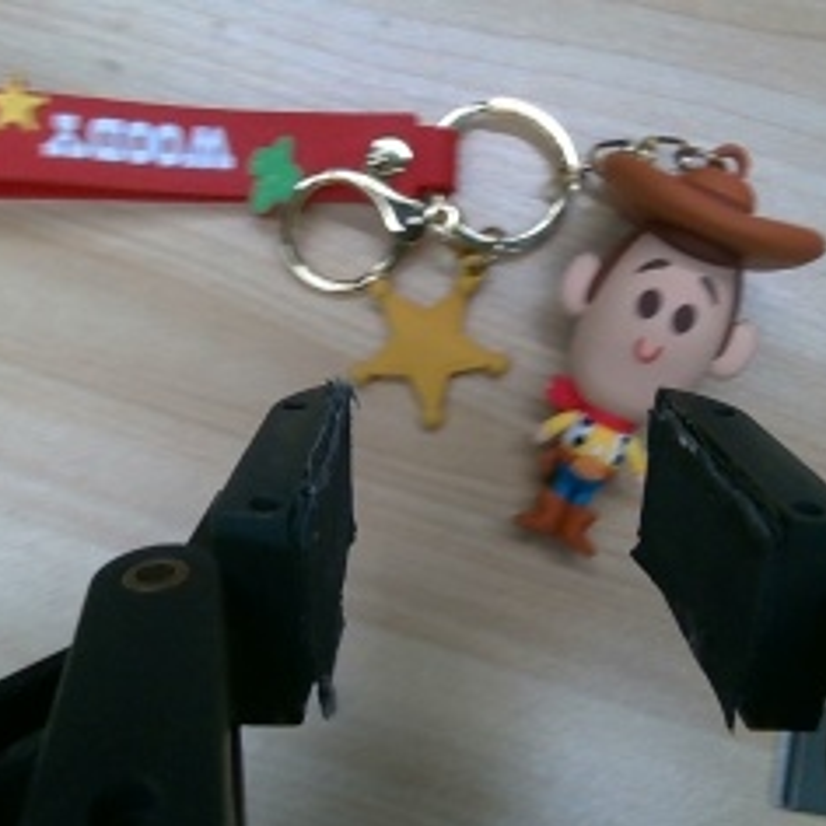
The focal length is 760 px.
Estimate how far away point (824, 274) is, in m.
0.154
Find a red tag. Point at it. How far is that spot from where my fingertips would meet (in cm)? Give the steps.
Where the fingertips would meet: at (496, 463), depth ≈ 11.2 cm
Red tag: at (12, 141), depth ≈ 13.6 cm
Ahead = object depth - fingertip depth = 13.6 - 11.2 = 2.4 cm
Right of the fingertips ≈ -8.5 cm
Down from the fingertips ≈ -5.6 cm
Distance = sqrt(ahead^2 + right^2 + down^2) = sqrt(2.4^2 + (-8.5)^2 + (-5.6)^2) = 10.5 cm
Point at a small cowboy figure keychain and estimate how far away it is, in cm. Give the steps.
Location: (663, 337)
Edges: (543, 443), (743, 152)
Apparent size = sqrt((743 - 543)^2 + (443 - 152)^2) = 353 px
Actual size ≈ 6.4 cm
Distance = focal length * actual size / apparent size = 760 * 6.4 / 353 = 13.8 cm
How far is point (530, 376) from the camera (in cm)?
15.1
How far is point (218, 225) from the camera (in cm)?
14.9
